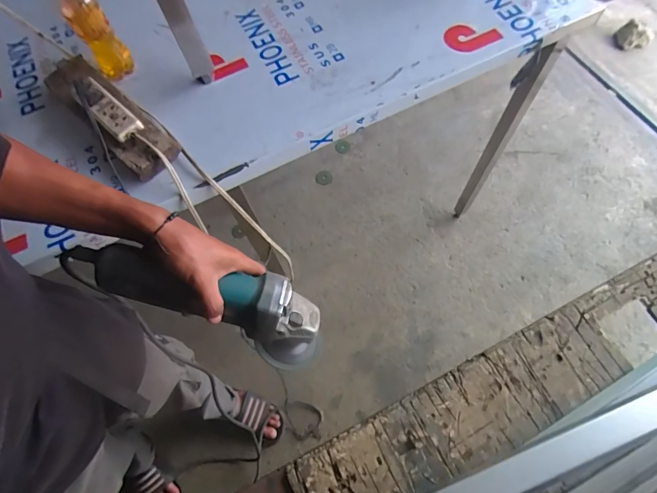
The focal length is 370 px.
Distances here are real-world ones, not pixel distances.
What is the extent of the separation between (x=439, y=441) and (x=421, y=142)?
1415 mm

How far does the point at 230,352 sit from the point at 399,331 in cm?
58.8

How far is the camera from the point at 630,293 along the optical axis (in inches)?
20.25

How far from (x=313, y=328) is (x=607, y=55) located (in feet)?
6.848

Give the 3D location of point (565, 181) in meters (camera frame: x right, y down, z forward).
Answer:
(0.928, -0.254, 1.465)

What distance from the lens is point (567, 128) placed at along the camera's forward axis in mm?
1557

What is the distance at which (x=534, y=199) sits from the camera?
1.449m

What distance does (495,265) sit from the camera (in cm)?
137.4

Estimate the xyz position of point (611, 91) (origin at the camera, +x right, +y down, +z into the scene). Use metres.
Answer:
(1.252, -0.683, 1.655)

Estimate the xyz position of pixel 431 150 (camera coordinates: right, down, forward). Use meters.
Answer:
(0.452, -0.423, 1.643)

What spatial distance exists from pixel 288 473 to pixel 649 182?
1.715m

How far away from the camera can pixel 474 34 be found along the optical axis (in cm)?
66.9

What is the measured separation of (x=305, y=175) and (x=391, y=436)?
1.270m

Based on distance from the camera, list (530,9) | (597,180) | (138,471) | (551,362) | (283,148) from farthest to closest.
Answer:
1. (597,180)
2. (138,471)
3. (530,9)
4. (283,148)
5. (551,362)

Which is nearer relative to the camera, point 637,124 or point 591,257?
point 591,257

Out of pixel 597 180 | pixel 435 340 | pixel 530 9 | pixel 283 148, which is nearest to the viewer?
pixel 283 148

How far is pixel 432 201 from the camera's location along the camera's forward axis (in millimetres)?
1489

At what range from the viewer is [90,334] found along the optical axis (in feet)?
1.640

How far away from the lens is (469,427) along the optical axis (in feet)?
1.521

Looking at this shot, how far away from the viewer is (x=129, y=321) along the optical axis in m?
0.586

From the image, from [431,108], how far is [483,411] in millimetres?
1531

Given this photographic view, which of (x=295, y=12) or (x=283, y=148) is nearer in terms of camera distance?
(x=283, y=148)

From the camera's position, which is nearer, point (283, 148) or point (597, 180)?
point (283, 148)
